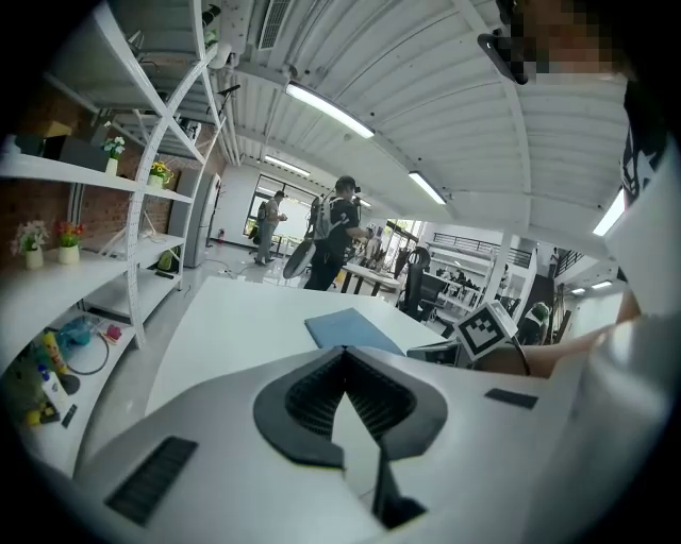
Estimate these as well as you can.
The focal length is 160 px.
How far away from the viewer does the point at (487, 293) sit (centimetres)? Round it. Reply in plain English. -> 291 centimeters or so.
I'd like the distance from the camera to the point at (426, 291). Give it in centimetres. Round it. Reply in plain English. -> I'd estimate 233 centimeters.
Determine whether the point at (258, 322) is located at a distance greater than 10 centimeters from the camera. -> Yep.
Is it the case that the point at (388, 142) is closer to the camera than the point at (245, 219)? -> Yep.
I'm trying to figure out how much farther back the point at (343, 124) is than the point at (383, 355). Any idea (centimetres)? Round it. Reply in plain English. -> About 199 centimeters further away.
Distance of the point at (383, 355) relative to the point at (388, 142) (centimetres)? Round it. Reply in plain English. -> approx 303 centimeters
